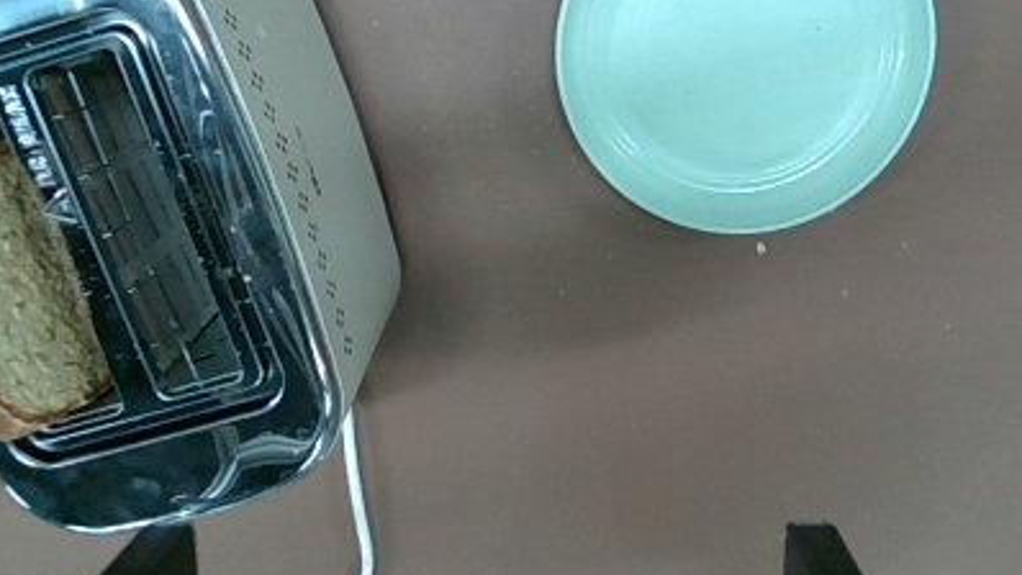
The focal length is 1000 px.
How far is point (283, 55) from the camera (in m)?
0.443
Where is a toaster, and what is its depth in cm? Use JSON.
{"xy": [147, 52], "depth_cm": 36.2}
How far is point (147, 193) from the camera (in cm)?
39.4
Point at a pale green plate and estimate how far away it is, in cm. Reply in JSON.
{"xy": [745, 39], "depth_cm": 53.7}
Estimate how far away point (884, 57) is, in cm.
53.2
